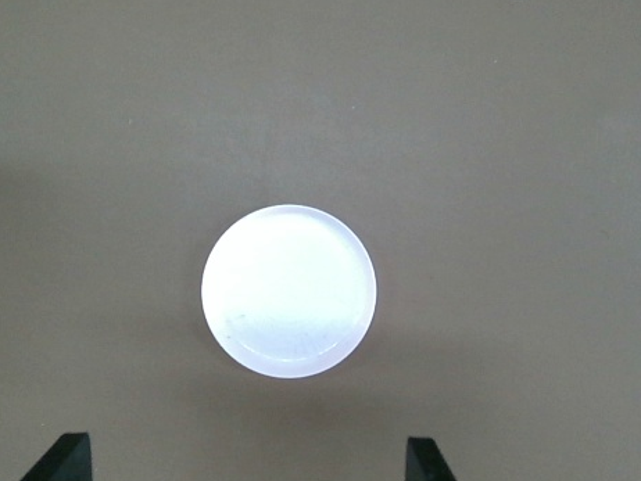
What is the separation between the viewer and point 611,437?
0.61 metres

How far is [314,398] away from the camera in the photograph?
1.929ft

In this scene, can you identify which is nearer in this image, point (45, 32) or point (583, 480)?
point (45, 32)

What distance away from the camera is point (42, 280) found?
0.57 meters

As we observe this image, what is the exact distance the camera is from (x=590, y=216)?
0.60 metres

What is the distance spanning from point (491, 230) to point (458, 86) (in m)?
0.16

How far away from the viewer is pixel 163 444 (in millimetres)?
580

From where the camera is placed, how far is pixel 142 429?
57.9 cm

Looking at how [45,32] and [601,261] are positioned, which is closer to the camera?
[45,32]

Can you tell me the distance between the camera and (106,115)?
0.57m

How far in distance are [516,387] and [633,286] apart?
6.62 inches

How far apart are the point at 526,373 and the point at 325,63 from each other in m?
0.40

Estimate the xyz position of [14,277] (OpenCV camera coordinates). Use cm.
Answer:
(-33.5, 4.1, 56.7)

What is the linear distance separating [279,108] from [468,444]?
1.387ft

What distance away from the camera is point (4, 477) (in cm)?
57.2

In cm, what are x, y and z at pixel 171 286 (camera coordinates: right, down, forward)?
(-16.3, 5.0, 57.6)

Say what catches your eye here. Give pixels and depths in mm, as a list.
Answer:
- pink plate (289,293): 576 mm
